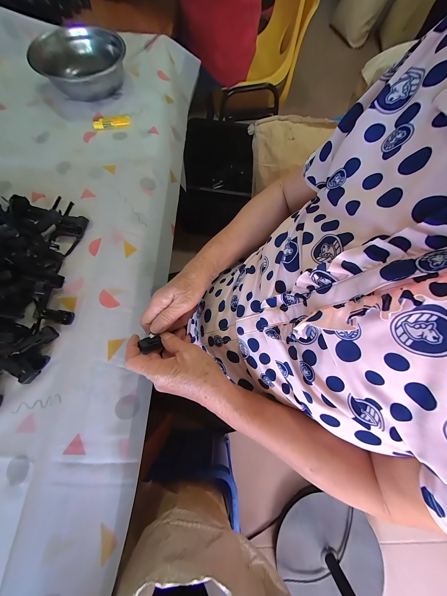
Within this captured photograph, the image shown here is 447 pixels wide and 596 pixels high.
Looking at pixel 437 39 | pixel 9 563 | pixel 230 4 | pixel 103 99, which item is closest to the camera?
pixel 437 39

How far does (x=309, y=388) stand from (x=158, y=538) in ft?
0.863

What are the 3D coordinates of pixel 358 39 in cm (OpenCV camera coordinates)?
(101.3, -193.5, 142.4)

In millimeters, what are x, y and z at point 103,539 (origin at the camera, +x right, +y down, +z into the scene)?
(-143, 289, 227)

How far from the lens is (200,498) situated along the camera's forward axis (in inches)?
17.68

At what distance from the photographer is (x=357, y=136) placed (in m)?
0.175

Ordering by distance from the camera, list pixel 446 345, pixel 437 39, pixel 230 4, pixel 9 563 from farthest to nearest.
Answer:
1. pixel 230 4
2. pixel 9 563
3. pixel 437 39
4. pixel 446 345

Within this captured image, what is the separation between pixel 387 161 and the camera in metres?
0.156

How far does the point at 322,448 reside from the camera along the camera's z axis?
0.218m

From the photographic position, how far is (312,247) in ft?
0.645

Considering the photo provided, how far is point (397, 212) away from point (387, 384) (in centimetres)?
13.2

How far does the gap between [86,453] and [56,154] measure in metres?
0.546

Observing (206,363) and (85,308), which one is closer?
(206,363)

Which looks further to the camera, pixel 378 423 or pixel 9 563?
pixel 9 563

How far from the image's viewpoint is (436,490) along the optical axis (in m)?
0.150

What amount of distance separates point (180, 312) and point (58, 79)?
22.96 inches

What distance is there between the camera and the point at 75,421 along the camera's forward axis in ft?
0.861

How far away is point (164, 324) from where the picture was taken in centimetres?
25.9

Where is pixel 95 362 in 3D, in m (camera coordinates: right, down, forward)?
(-0.192, 0.097, 0.286)

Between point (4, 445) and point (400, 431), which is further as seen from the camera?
point (4, 445)

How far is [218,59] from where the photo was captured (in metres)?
0.682

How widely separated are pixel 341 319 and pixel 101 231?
1.334 feet

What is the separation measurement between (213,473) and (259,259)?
0.571m
